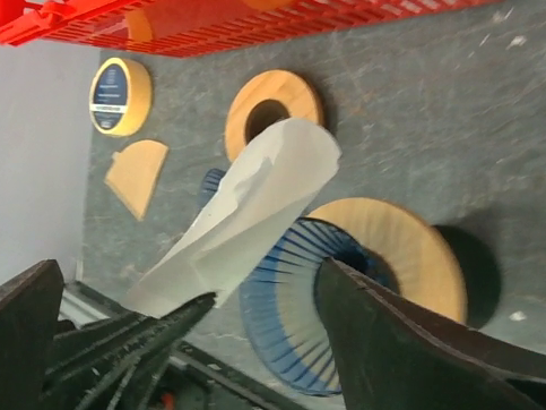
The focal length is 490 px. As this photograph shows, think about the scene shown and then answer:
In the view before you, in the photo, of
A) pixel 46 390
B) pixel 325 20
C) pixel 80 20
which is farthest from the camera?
pixel 325 20

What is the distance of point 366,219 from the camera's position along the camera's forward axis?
0.305 metres

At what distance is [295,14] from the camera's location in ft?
1.369

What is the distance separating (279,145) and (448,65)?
0.980 feet

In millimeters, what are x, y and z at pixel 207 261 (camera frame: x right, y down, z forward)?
(-26, 21, 185)

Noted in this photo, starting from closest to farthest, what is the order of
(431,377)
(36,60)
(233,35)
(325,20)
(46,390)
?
(431,377) → (46,390) → (325,20) → (233,35) → (36,60)

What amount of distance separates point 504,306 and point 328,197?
0.175 m

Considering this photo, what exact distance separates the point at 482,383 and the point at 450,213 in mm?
368

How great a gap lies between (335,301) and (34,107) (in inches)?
29.90

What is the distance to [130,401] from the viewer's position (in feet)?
0.665

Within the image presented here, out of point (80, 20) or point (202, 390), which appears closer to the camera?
point (80, 20)

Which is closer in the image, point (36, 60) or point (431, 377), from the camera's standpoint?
point (431, 377)

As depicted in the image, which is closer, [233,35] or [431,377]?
[431,377]

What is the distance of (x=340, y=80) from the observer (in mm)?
487

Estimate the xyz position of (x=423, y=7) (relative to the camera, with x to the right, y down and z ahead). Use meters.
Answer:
(0.116, -0.155, 0.407)

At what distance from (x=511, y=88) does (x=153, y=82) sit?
448mm

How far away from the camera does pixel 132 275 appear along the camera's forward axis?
69.3cm

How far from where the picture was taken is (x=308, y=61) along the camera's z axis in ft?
1.677

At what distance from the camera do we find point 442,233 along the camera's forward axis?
0.424 metres

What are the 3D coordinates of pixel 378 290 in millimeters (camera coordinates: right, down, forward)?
(24, 20, 120)

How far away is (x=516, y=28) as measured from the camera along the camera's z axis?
1.300 feet

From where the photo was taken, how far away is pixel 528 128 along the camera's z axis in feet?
1.277

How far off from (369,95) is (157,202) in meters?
0.327
